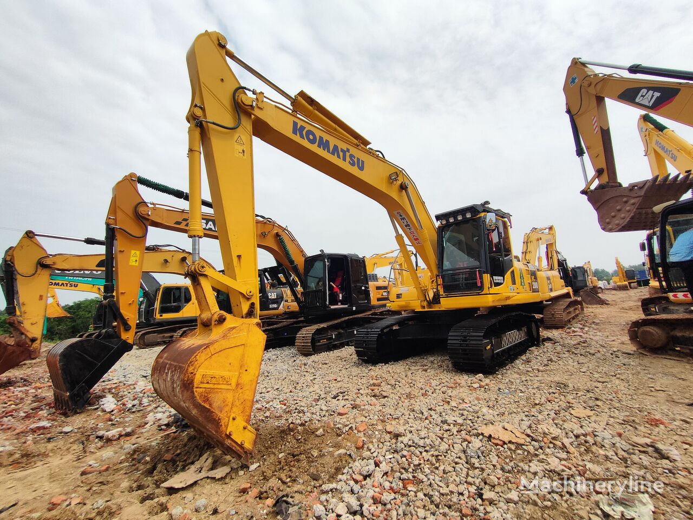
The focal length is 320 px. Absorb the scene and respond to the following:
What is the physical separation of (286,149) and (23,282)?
28.1 feet

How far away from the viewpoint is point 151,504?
2.32 meters

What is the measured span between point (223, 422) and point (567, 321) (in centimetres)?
1011

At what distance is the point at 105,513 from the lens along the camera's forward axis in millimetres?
2252

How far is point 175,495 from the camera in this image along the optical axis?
7.86 feet

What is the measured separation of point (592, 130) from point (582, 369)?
418cm

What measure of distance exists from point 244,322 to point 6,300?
9.16 m

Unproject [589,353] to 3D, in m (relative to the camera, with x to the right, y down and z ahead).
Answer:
(4.32, 1.66, 5.76)

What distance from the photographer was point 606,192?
516cm

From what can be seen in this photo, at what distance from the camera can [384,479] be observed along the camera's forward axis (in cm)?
239

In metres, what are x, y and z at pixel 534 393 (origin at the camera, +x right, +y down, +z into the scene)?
(2.26, 1.61, 3.89)

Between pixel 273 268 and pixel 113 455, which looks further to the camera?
pixel 273 268

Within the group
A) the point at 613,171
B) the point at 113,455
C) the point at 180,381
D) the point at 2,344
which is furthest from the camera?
the point at 2,344

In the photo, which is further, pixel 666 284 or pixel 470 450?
pixel 666 284

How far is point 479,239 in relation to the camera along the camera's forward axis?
222 inches

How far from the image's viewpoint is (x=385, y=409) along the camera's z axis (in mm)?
3684

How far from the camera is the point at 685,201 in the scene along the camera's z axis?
4.75 m

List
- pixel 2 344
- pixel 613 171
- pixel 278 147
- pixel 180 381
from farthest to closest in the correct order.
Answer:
pixel 2 344 → pixel 613 171 → pixel 278 147 → pixel 180 381

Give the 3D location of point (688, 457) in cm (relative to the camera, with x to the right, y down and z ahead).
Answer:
(252, 145, 238)

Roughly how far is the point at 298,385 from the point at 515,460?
10.7ft

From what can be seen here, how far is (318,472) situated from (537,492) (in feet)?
5.04

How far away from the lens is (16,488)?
2713 mm

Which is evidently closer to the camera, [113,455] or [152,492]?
[152,492]
